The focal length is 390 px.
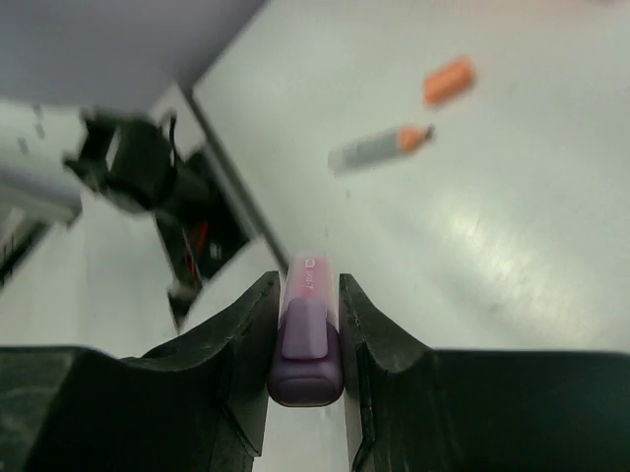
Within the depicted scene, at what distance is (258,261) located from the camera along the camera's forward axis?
372mm

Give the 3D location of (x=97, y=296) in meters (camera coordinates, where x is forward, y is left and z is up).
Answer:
(0.528, 0.311, -0.087)

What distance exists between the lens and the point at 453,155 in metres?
0.30

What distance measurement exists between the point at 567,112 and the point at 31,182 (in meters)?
0.75

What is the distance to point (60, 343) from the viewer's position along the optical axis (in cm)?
54.1

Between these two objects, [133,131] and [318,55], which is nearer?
[133,131]

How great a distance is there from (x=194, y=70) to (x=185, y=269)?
377mm

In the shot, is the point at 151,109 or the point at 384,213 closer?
the point at 384,213

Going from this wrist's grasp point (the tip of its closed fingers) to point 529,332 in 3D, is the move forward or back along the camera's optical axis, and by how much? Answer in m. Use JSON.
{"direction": "forward", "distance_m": 0.083}

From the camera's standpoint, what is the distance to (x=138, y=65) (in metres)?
0.60

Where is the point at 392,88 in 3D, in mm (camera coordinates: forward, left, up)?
(362, -64, 137)

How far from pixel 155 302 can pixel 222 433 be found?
1.392 ft

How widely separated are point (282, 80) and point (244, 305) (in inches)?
16.29

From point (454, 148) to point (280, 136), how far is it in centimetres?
20.2

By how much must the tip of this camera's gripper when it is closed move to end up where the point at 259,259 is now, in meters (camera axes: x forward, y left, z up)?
(0.223, 0.056, -0.006)

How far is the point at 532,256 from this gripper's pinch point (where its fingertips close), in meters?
0.17

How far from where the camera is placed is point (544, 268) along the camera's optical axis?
0.24 meters

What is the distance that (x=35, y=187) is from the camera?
0.64m

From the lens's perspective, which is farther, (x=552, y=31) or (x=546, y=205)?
(x=552, y=31)

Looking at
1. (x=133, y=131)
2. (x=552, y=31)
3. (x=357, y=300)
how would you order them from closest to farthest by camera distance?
(x=357, y=300) < (x=552, y=31) < (x=133, y=131)

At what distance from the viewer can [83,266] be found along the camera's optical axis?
58.3 centimetres

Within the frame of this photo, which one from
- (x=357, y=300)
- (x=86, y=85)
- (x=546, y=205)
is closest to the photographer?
(x=357, y=300)

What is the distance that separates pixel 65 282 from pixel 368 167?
1.744 ft

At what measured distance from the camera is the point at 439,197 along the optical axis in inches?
11.67

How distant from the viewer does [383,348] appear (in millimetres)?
77

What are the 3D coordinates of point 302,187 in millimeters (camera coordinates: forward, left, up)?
(383, 21, 45)

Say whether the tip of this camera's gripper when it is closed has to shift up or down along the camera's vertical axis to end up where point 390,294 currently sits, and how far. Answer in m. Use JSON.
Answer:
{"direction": "down", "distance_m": 0.027}
